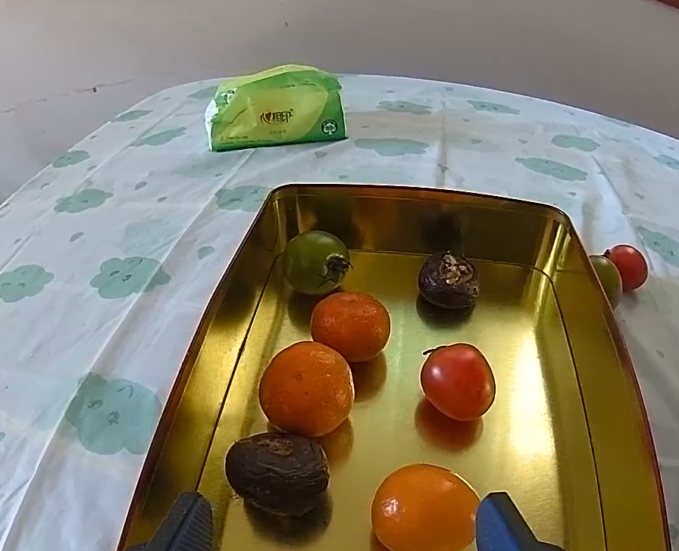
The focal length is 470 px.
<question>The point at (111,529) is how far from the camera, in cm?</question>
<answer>Approximately 16.0 centimeters.</answer>
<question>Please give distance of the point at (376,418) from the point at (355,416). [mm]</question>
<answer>Somewhere around 10 millimeters.</answer>
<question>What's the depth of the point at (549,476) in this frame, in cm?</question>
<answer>It's about 17.5 centimeters away.</answer>
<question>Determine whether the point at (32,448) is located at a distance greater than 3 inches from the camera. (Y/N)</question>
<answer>Y</answer>
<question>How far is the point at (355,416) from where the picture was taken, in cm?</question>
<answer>I'd estimate 20.4 centimeters.</answer>
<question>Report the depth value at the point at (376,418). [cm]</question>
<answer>About 20.3 centimeters.</answer>
